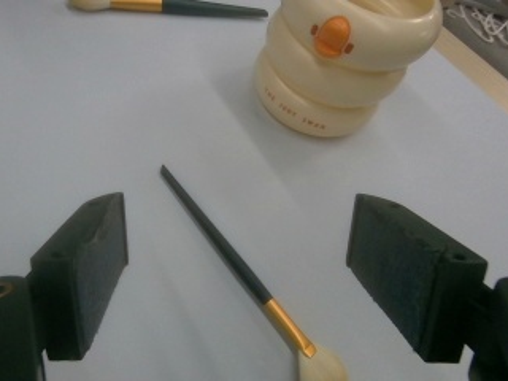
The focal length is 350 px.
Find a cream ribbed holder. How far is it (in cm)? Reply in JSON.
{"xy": [343, 45], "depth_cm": 19.4}
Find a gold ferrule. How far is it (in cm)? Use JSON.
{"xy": [304, 343], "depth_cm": 18.5}
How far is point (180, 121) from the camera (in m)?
0.256
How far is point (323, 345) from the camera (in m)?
0.191
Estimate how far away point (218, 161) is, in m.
0.244
